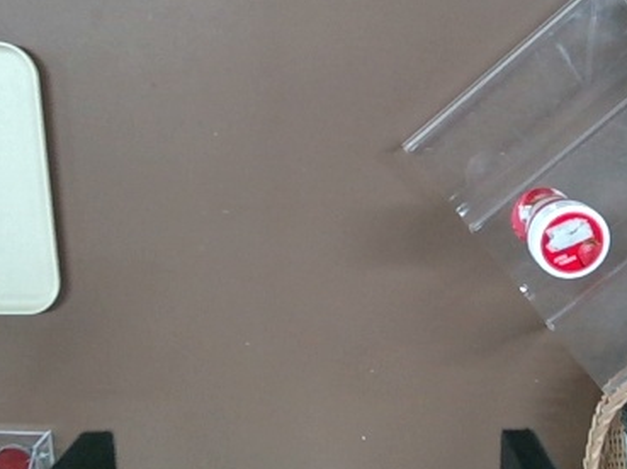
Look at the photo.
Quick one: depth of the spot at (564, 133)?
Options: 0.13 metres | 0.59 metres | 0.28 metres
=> 0.59 metres
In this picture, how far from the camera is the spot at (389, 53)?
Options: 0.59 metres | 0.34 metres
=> 0.59 metres
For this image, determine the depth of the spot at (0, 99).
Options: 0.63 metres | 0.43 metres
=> 0.63 metres
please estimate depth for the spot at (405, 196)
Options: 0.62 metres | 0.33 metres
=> 0.62 metres
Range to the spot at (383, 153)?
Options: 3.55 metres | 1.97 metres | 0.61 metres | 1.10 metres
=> 0.61 metres
